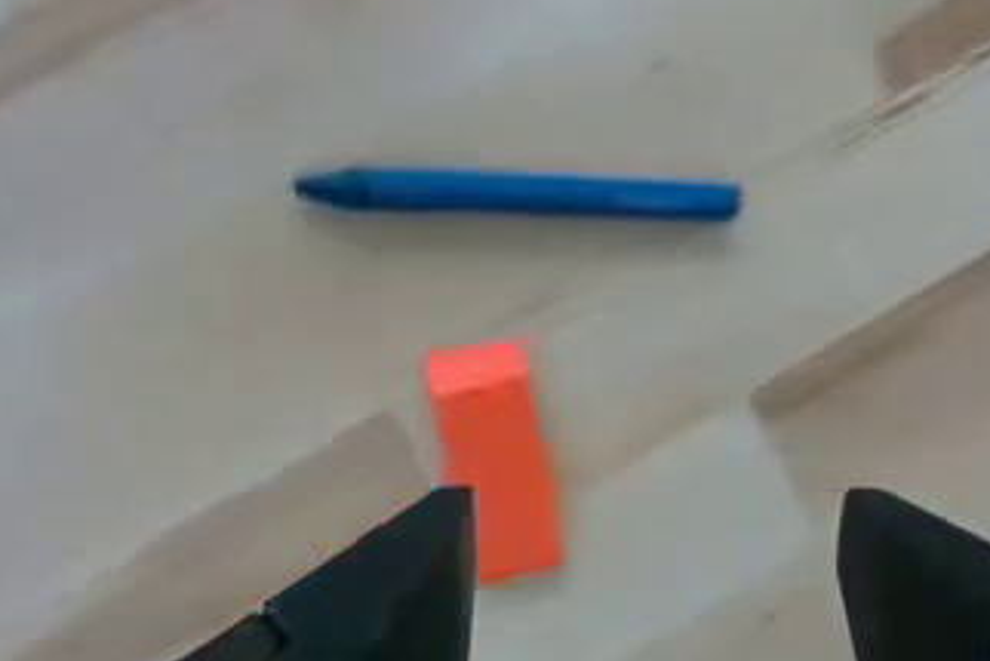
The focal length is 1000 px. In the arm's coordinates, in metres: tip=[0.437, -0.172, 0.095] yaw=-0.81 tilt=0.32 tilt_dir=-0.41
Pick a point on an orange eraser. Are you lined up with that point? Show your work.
Orange eraser: pixel (478, 376)
Spot straight below the gripper: (490, 350)
Error right in the image ≈ -0.003 m
Error up in the image ≈ -0.006 m
Image right, in the arm's axes = (cos(yaw), sin(yaw)) = (cos(-0.81), sin(-0.81)) = (0.689, -0.724)
Image up, in the arm's axes = (-sin(yaw), cos(yaw)) = (0.724, 0.689)
Move = error right × image right + error up × image up = -0.003 × (0.689, -0.724) + (-0.006) × (0.724, 0.689) = (-0.006, -0.002) m
New position = tip + move = (0.437, -0.172) + (-0.006, -0.002) = (0.431, -0.174) m
Distance to move = √((-0.006)² + (-0.002)²) = 0.006 m
Lined up (within 0.02 m)? 0.006 < 0.02, so yes
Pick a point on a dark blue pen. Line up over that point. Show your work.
Dark blue pen: pixel (355, 189)
Spot straight below the gripper: (490, 350)
Error right in the image ≈ -0.026 m
Error up in the image ≈ 0.033 m
Image right, in the arm's axes = (cos(yaw), sin(yaw)) = (cos(-0.81), sin(-0.81)) = (0.689, -0.724)
Image up, in the arm's axes = (-sin(yaw), cos(yaw)) = (0.724, 0.689)
Move = error right × image right + error up × image up = -0.026 × (0.689, -0.724) + 0.033 × (0.724, 0.689) = (0.006, 0.042) m
New position = tip + move = (0.437, -0.172) + (0.006, 0.042) = (0.443, -0.130) m
Distance to move = √(0.006² + 0.042²) = 0.042 m
Lined up to begin with (within 0.02 m)? 0.042 ≥ 0.02, so no
